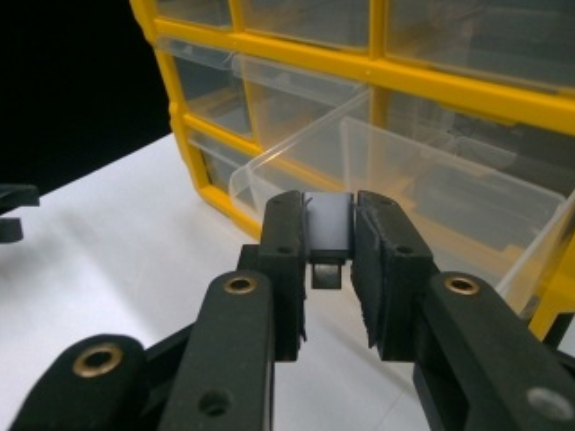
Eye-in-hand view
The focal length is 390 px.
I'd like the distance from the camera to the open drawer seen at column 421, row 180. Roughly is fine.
The open drawer seen at column 421, row 180 sits about 19 cm away.

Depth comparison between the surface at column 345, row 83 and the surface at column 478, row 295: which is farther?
The surface at column 345, row 83 is further away.

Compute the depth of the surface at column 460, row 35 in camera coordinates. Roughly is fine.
The camera is 17 cm from the surface at column 460, row 35.

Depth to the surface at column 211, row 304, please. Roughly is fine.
About 7 cm from the camera.

